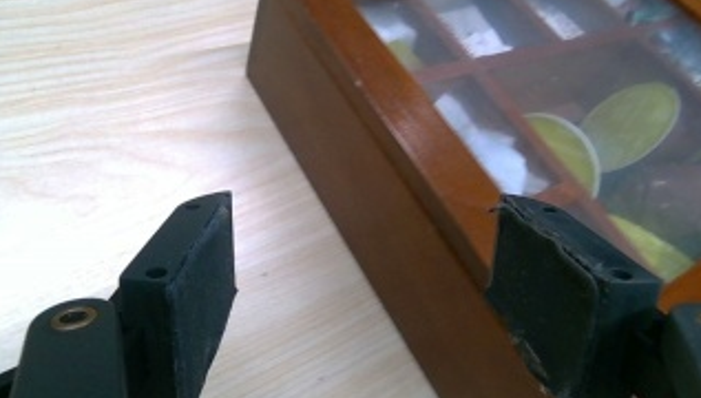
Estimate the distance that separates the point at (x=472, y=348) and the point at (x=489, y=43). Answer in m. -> Around 0.138 m.
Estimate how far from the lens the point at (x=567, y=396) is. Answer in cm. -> Close to 7.7 cm.
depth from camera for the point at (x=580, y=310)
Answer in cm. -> 7.5 cm or so.
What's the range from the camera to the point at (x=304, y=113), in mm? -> Close to 196 mm.
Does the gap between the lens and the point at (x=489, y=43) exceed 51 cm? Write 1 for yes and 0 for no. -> 0
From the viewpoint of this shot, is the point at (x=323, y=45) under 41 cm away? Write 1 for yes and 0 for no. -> 1
